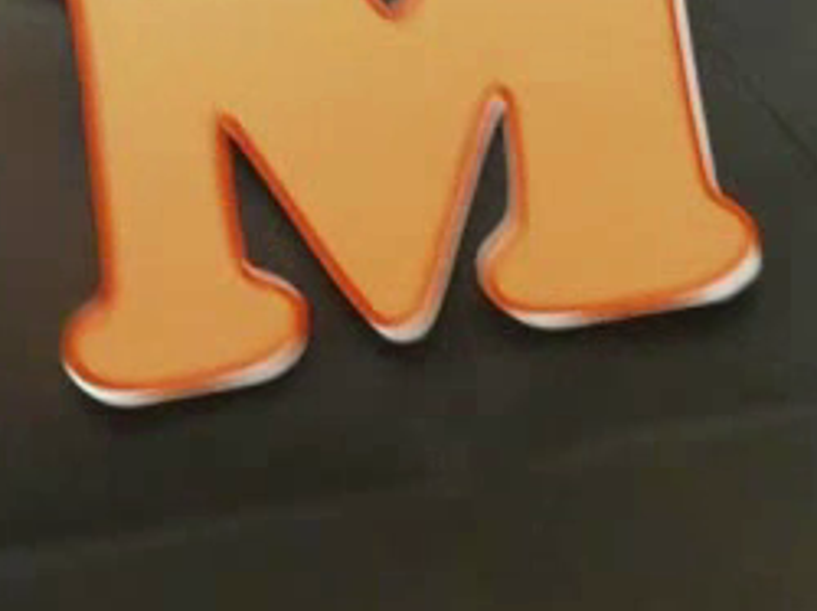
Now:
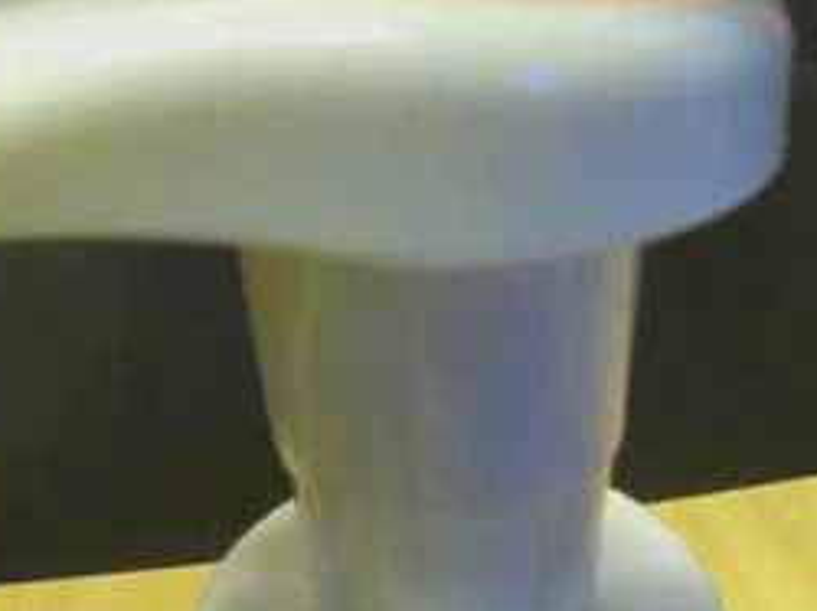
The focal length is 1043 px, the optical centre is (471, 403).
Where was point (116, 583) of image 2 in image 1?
out of view
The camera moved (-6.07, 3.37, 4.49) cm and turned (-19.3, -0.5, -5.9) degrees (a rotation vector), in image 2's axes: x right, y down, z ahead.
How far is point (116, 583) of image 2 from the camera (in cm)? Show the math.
In image 1: out of view, so can't triangulate
Depth: about 64.0 cm
